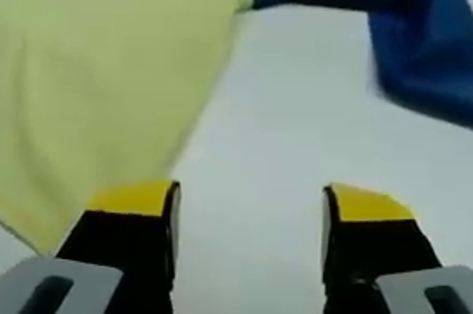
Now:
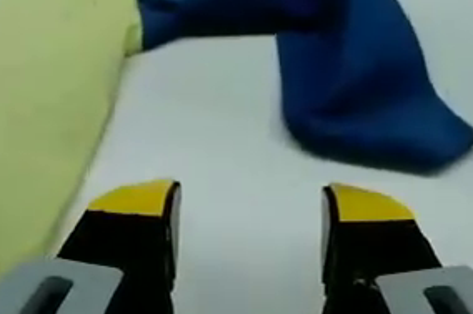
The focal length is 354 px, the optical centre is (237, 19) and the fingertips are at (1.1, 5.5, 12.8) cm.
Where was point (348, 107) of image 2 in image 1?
[425, 73]
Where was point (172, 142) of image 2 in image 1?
[285, 85]
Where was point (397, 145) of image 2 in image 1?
[459, 106]
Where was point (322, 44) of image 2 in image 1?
[405, 23]
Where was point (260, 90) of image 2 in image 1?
[356, 54]
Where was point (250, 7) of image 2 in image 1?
out of view
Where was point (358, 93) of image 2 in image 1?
[434, 63]
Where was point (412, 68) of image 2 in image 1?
[472, 52]
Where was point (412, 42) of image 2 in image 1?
out of view
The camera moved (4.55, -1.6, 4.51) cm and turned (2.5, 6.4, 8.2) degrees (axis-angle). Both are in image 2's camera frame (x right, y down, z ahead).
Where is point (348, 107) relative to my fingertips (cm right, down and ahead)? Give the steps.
Match in image 1: (425, 73)
Lens distortion: large, but it mostly cancels out here
Corrected for the turn = (425, 73) rotated by (-2.5, -6.4, -8.2) degrees = (384, 62)
Shift in y = 62 - 107 = -45 px
Pixels from centre = 62 - 19 = 43 px
Depth = (focal length * move down - pixels from centre * move ahead) / shift = (354 * (-1.6) - 43 * 4.51) / (-45) = (-566.4 - 193.93) / (-45) = -760.33 / (-45) = 16.9 cm
Right of the camera ≈ 5.6 cm
Down from the camera ≈ 4.5 cm
Offset = (right, down, depth) - fingertips = (5.6, 4.5, 16.9) - (1.1, 5.5, 12.8) = (4.5, -1.0, 4.1) cm
Is that point where the fingertips would close? no
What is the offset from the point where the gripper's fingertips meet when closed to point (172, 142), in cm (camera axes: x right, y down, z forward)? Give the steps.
Match in image 1: (285, 85)
Lens distortion: small
Corrected for the turn = (285, 85) rotated by (-2.5, -6.4, -8.2) degrees = (256, 96)
Shift in x = 256 - 172 = 84 px
Pixels from centre = 256 - 237 = 19 px
Depth = (focal length * move right - pixels from centre * move ahead) / shift = (354 * 4.55 - 19 * 4.51) / 84 = (1610.7 - 85.69) / 84 = 1525.01 / 84 = 18.2 cm
Right of the camera ≈ -3.5 cm
Down from the camera ≈ 6.7 cm
Offset = (right, down, depth) - fingertips = (-3.5, 6.7, 18.2) - (1.1, 5.5, 12.8) = (-4.6, 1.2, 5.4) cm
Is that point where the fingertips would close? no
